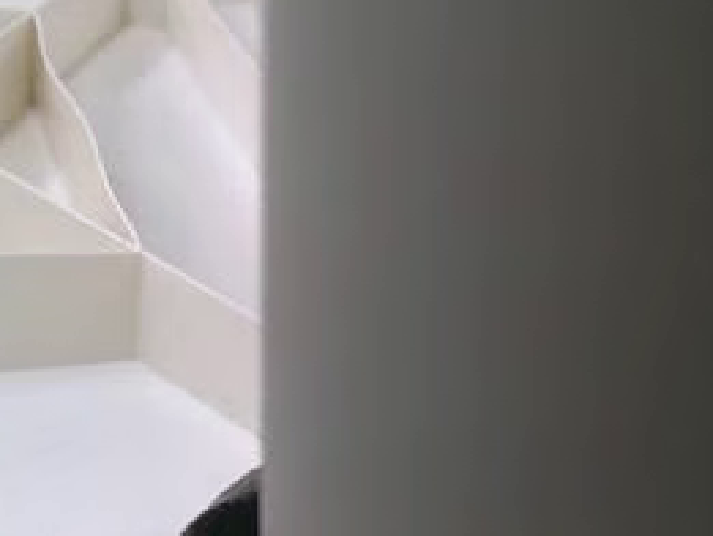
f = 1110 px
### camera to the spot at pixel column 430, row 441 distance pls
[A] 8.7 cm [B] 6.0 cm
B

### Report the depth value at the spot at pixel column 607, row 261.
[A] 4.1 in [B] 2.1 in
B

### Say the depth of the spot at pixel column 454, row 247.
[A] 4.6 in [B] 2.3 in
B

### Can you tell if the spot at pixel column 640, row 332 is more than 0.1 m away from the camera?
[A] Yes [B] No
B

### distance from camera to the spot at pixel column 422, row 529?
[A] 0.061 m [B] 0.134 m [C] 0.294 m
A

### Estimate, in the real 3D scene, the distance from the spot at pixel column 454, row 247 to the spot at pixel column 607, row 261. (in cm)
0.8 cm

